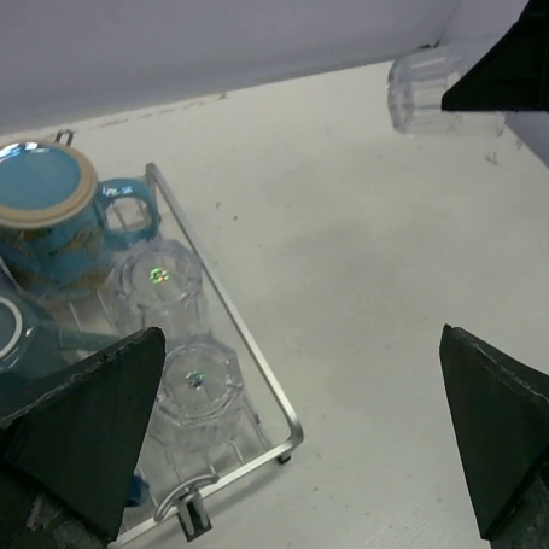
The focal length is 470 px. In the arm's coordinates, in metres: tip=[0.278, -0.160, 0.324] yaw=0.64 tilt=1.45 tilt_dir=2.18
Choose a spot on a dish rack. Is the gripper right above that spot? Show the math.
Dish rack: at (266, 422)
Going straight down, the gripper lands at: (223, 516)
Gap right in the picture ≈ 0.031 m
Gap up in the picture ≈ 0.082 m
Picture right, in the arm's axes = (cos(yaw), sin(yaw)) = (cos(0.64), sin(0.64)) = (0.802, 0.597)
Picture up, in the arm's axes = (-sin(yaw), cos(yaw)) = (-0.597, 0.802)
Move = gap right × picture right + gap up × picture up = 0.031 × (0.802, 0.597) + 0.082 × (-0.597, 0.802) = (-0.024, 0.084) m
Target = tip + move = (0.278, -0.160) + (-0.024, 0.084) = (0.254, -0.076) m
Length of the move = √((-0.024)² + 0.084²) = 0.087 m
Lined up (within 0.02 m)? 0.087 ≥ 0.02, so no
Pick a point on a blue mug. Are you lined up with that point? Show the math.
Blue mug: at (39, 197)
Going straight down, the gripper lands at: (223, 516)
Gap right in the picture ≈ -0.160 m
Gap up in the picture ≈ 0.173 m
Picture right, in the arm's axes = (cos(yaw), sin(yaw)) = (cos(0.64), sin(0.64)) = (0.802, 0.597)
Picture up, in the arm's axes = (-sin(yaw), cos(yaw)) = (-0.597, 0.802)
Move = gap right × picture right + gap up × picture up = -0.160 × (0.802, 0.597) + 0.173 × (-0.597, 0.802) = (-0.232, 0.043) m
Target = tip + move = (0.278, -0.160) + (-0.232, 0.043) = (0.046, -0.117) m
Length of the move = √((-0.232)² + 0.043²) = 0.236 m
Lined up (within 0.02 m)? 0.236 ≥ 0.02, so no
